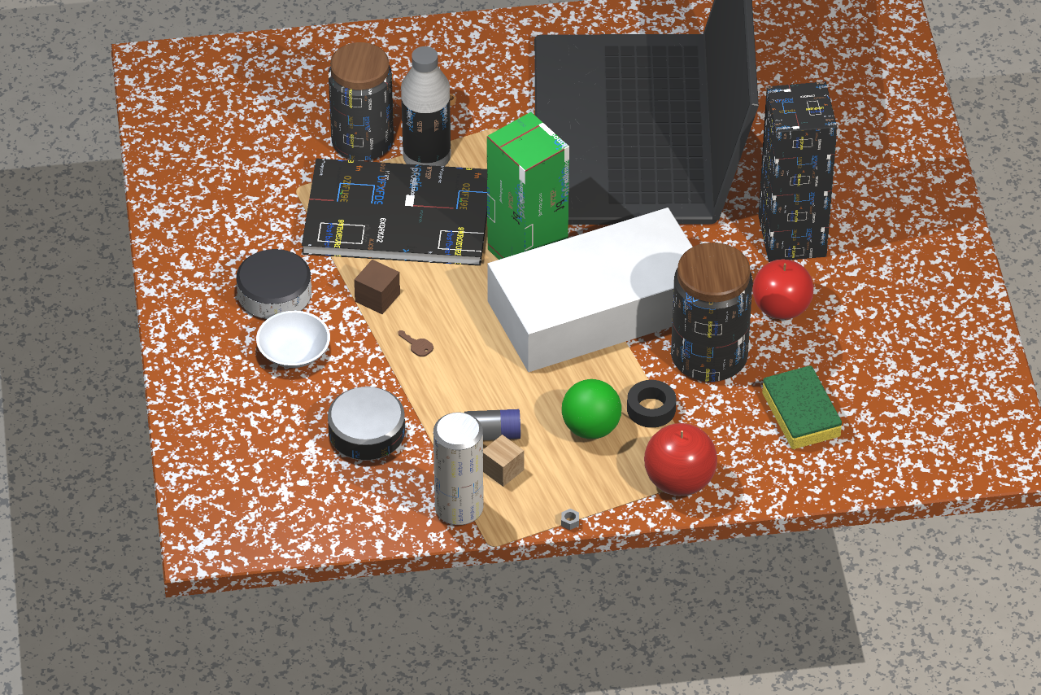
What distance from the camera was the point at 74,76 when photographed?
6038mm

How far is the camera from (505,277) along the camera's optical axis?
4.660 m

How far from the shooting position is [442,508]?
176.66 inches

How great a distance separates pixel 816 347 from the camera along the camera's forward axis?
184.22 inches

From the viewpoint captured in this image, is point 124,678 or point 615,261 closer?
point 615,261

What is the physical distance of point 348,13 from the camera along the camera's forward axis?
612.9 cm

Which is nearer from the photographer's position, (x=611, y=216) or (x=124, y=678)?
(x=611, y=216)

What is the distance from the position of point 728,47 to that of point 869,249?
29.2 cm

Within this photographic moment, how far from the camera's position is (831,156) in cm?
464.9

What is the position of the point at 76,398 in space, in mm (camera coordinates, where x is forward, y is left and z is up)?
(5620, 603, -69)

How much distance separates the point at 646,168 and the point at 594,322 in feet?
0.944

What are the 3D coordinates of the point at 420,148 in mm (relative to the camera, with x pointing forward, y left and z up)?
(4834, 117, 233)

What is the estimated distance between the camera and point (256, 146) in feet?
16.047

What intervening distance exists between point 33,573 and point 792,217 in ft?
4.133

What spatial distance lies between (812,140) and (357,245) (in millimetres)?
544

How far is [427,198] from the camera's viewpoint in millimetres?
4811
